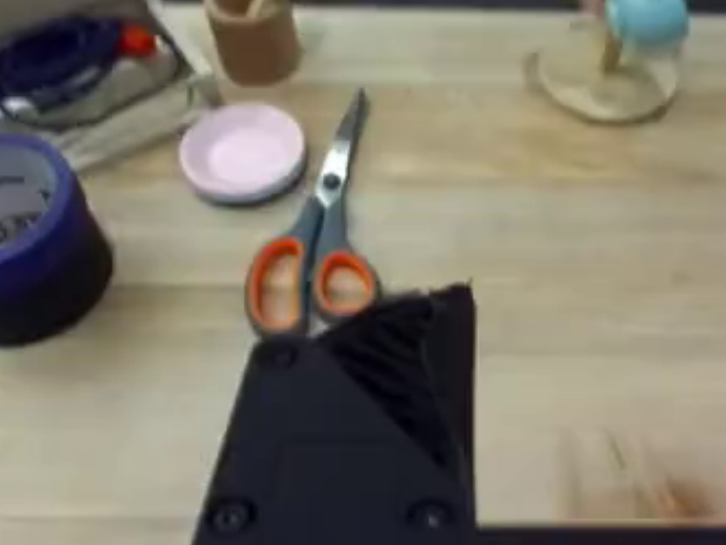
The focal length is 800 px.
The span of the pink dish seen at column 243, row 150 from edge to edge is 81 millimeters.
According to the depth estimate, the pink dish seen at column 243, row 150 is 530 millimeters from the camera.
